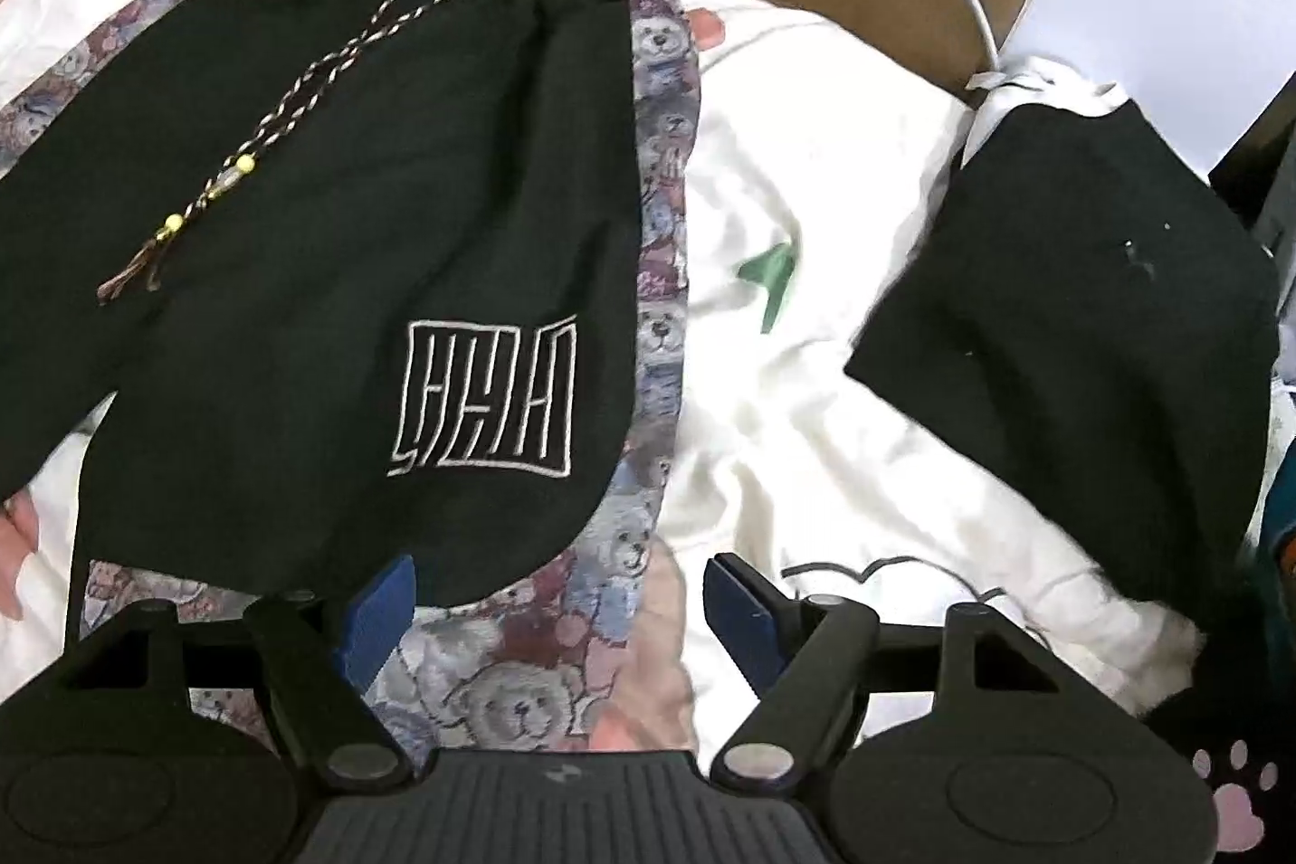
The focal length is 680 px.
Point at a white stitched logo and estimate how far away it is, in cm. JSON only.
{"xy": [491, 401], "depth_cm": 28.2}
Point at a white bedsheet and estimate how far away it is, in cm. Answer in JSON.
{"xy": [799, 383], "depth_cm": 30.6}
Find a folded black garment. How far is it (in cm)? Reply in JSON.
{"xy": [1089, 301], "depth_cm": 25.8}
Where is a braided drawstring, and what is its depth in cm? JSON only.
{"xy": [278, 119], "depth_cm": 35.5}
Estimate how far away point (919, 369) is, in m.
0.30
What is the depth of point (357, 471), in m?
0.28
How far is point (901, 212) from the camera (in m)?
0.35
